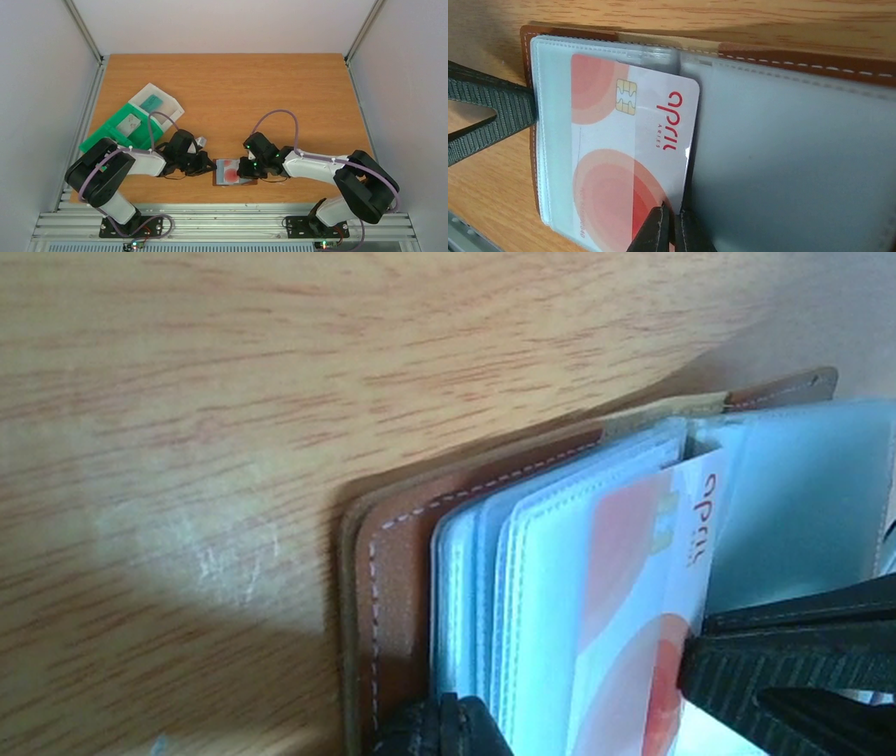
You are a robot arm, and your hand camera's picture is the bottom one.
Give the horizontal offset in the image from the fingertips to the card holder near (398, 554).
Left: 5 mm

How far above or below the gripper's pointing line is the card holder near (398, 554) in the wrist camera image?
Up: 28 mm

